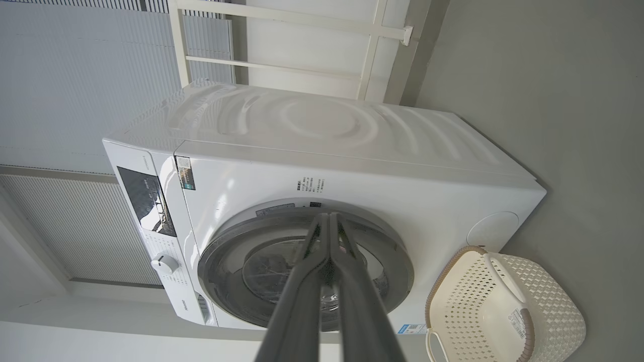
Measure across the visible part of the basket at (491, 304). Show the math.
True size ≈ 30.3 cm
Edges: (426, 304), (573, 304)
Size in the image = 573 - 426 = 147 px
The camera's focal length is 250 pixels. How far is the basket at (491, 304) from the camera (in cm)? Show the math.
Distance from the camera = focal length · true size / size in the image = 250 · 30.3 / 147 = 51.5 cm
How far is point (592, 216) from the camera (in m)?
0.41
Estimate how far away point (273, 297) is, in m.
0.65
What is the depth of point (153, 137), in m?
0.44
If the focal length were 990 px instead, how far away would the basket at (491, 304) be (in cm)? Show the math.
Distance from the camera = focal length · true size / size in the image = 990 · 30.3 / 147 = 204.1 cm
